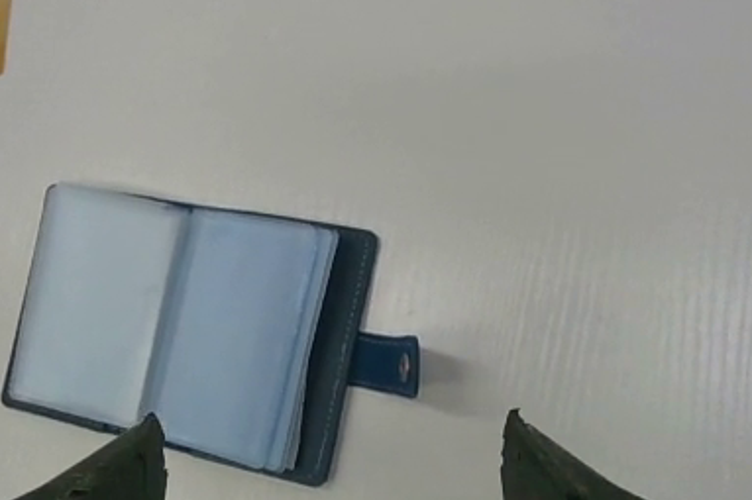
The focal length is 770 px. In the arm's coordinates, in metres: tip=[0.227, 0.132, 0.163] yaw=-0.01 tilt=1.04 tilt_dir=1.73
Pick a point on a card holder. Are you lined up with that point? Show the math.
Card holder: pixel (207, 318)
Spot straight below the gripper: (460, 448)
Offset right in the image ≈ -0.100 m
Offset up in the image ≈ 0.054 m
Image right, in the arm's axes = (cos(yaw), sin(yaw)) = (cos(-0.01), sin(-0.01)) = (1.000, -0.010)
Image up, in the arm's axes = (-sin(yaw), cos(yaw)) = (0.010, 1.000)
Move = offset right * image right + offset up * image up = -0.100 * (1.000, -0.010) + 0.054 * (0.010, 1.000) = (-0.099, 0.055) m
New position = tip + move = (0.227, 0.132) + (-0.099, 0.055) = (0.128, 0.187) m
Distance to move = sqrt((-0.099)^2 + 0.055^2) = 0.113 m
Lined up (within 0.02 m)? 0.113 >= 0.02, so no
